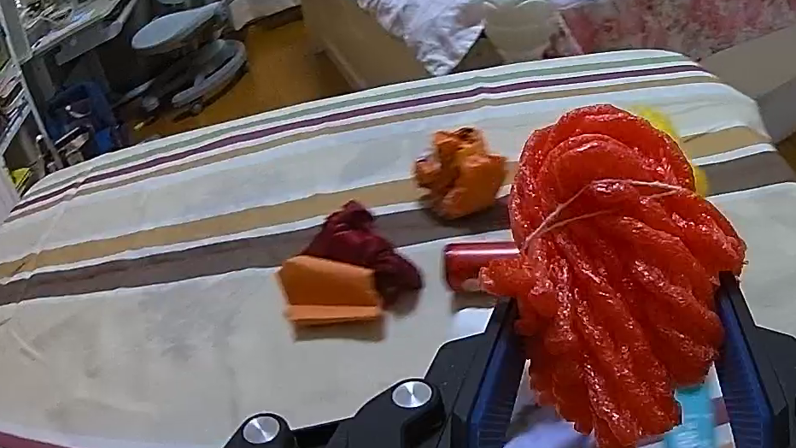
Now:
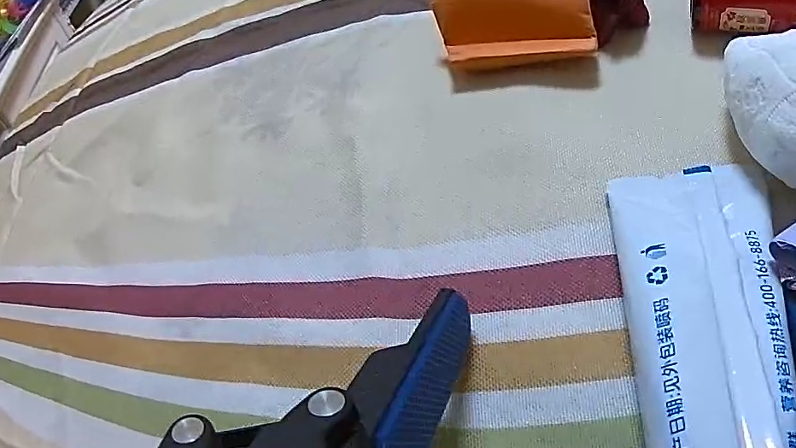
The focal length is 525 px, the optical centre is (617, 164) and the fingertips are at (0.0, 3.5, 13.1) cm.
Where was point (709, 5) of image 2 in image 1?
[454, 277]
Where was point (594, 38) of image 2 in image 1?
[379, 305]
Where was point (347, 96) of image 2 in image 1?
[229, 334]
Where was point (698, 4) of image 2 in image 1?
[448, 276]
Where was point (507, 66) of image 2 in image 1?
[326, 323]
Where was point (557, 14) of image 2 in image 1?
[353, 288]
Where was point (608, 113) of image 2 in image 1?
[386, 361]
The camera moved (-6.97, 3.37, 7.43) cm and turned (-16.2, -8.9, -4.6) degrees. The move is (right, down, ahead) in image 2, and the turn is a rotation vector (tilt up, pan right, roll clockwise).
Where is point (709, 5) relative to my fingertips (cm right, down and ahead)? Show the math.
Same point in image 1: (454, 277)
Lens distortion: too large to triangulate
Depth by eye ≈ 16.8 cm
Right of the camera ≈ 3.1 cm
Down from the camera ≈ -5.3 cm
Offset = (right, down, depth) - fingertips = (3.1, -5.3, 16.8) - (0.0, 3.5, 13.1) = (3.1, -8.8, 3.7) cm
Between the fingers? no
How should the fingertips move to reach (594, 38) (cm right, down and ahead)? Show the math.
Same point in image 1: (379, 305)
Lens distortion: too large to triangulate
Depth by eye ≈ 16.7 cm
Right of the camera = (x - centre x) · depth / focal length = (594 - 617) · 16.7 / 525 = -0.7 cm
Down from the camera = (y - centre y) · depth / focal length = (38 - 164) · 16.7 / 525 = -4.0 cm
Offset = (right, down, depth) - fingertips = (-0.7, -4.0, 16.7) - (0.0, 3.5, 13.1) = (-0.7, -7.5, 3.6) cm
Between the fingers? no
